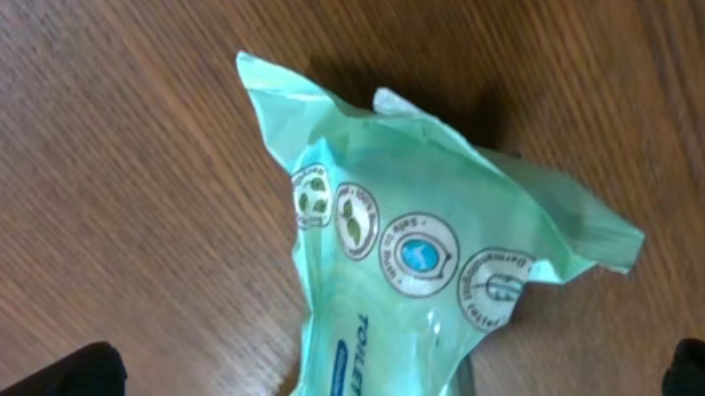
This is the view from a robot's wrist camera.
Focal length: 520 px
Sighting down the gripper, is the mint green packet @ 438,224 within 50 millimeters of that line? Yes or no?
Yes
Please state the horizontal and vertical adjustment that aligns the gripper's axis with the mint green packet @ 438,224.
Right: 5 millimeters and up: 27 millimeters
